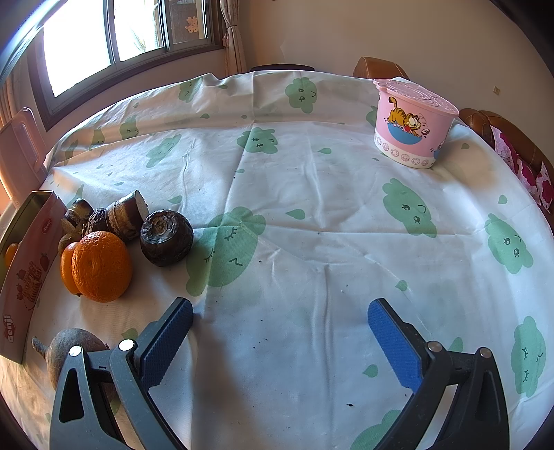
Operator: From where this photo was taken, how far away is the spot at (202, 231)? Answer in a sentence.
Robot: The camera is 0.143 m from the spot at (202, 231).
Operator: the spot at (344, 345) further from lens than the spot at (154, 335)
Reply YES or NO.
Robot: YES
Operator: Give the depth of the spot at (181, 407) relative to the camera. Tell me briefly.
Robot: Approximately 0.075 m.
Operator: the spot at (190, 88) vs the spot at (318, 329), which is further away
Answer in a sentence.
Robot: I think the spot at (190, 88).
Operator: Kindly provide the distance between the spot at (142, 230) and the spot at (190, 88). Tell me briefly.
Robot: About 0.270 m.
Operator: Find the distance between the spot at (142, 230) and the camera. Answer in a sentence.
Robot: The camera is 0.120 m from the spot at (142, 230).
